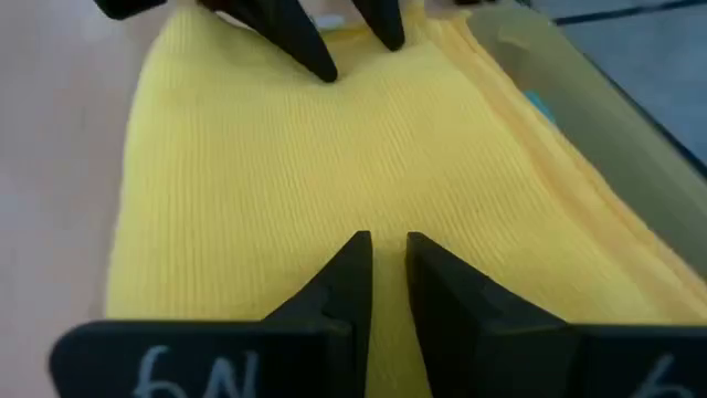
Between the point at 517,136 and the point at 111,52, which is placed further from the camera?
the point at 111,52

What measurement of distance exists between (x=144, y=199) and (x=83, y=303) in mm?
94

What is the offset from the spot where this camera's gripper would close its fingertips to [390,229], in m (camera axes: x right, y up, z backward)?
(0.002, 0.008, -0.013)

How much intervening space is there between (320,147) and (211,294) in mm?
71

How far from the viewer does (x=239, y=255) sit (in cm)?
11.9

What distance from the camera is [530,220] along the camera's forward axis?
12.1 cm

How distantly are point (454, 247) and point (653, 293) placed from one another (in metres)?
0.059

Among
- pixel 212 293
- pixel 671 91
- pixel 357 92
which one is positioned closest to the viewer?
pixel 212 293

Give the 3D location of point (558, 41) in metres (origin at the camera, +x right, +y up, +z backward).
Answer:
(0.113, 0.087, -0.197)

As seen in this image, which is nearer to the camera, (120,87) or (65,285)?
(65,285)

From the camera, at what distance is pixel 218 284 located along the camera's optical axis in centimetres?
11.2

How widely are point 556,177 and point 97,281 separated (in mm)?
217

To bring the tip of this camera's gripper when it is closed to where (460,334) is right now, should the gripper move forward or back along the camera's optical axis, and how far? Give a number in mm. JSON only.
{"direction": "back", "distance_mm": 44}

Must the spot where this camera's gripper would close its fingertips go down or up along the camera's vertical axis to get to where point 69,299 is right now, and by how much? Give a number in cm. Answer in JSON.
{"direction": "down", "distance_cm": 3.1}

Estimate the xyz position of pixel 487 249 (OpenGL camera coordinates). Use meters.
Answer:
(0.043, -0.016, -0.116)

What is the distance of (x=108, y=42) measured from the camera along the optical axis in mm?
306

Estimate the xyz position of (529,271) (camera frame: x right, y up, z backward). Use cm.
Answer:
(5.4, -2.3, -11.1)

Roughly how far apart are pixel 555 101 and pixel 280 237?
0.507 feet

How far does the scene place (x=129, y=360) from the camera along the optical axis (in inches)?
1.48

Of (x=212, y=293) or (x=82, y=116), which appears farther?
(x=82, y=116)

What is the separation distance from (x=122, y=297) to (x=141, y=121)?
72 millimetres

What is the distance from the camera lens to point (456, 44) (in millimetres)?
183

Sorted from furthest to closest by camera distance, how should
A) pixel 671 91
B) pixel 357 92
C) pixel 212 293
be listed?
pixel 671 91 > pixel 357 92 > pixel 212 293

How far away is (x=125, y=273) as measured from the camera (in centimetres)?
11.0

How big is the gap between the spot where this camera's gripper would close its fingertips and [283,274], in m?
0.034

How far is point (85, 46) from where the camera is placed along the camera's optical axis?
0.301m

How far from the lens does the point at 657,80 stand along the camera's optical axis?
1640 mm
